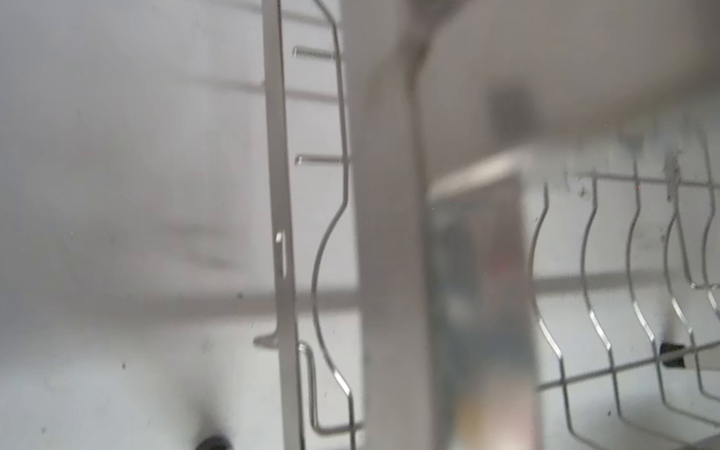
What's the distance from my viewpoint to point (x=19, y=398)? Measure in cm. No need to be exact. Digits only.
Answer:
13
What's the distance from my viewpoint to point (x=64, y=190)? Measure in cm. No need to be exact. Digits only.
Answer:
15
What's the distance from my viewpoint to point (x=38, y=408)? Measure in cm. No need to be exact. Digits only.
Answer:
13
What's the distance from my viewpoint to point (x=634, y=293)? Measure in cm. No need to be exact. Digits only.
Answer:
29
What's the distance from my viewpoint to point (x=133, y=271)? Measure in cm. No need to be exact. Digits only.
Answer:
15
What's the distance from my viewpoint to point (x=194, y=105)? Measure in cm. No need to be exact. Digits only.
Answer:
17
